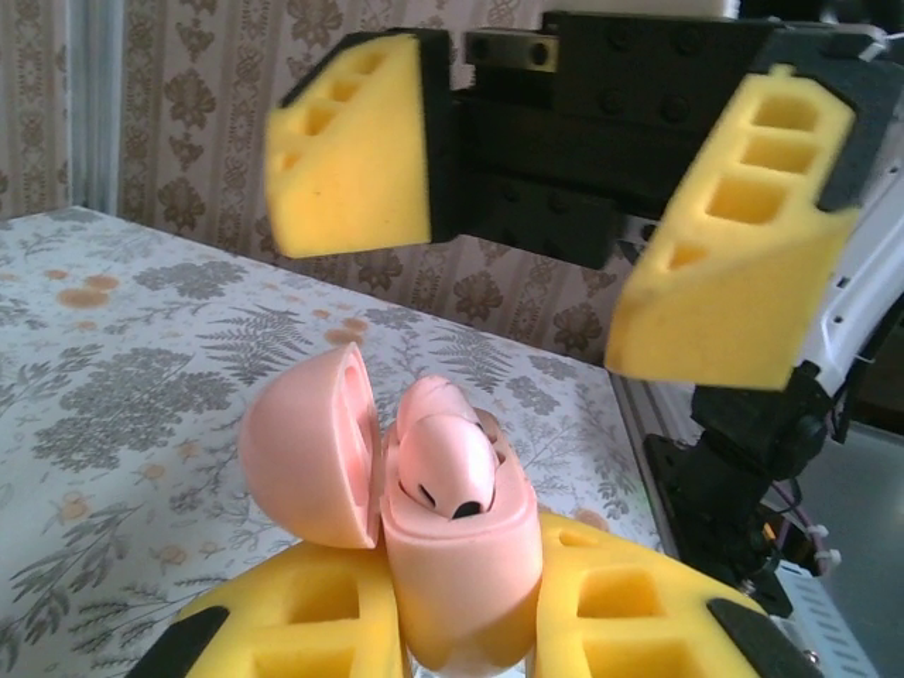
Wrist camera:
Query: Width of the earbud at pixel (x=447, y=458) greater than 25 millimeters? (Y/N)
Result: N
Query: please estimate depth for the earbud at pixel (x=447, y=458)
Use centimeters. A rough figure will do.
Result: 7 centimeters
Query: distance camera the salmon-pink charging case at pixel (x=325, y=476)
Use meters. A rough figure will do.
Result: 0.07 meters
